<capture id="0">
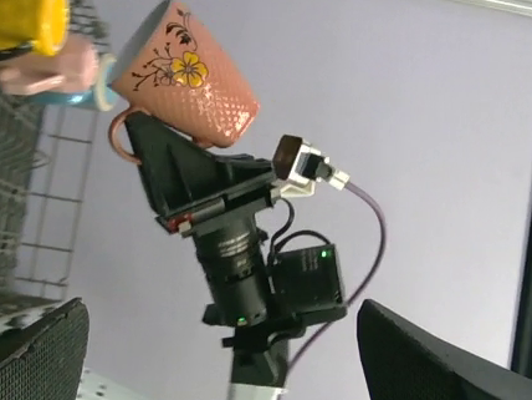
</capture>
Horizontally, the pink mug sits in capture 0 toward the left.
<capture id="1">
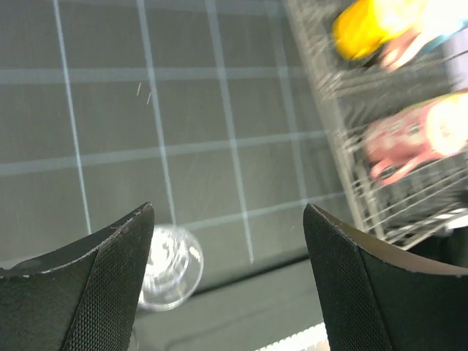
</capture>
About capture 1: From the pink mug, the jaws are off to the left as seen in the photo.
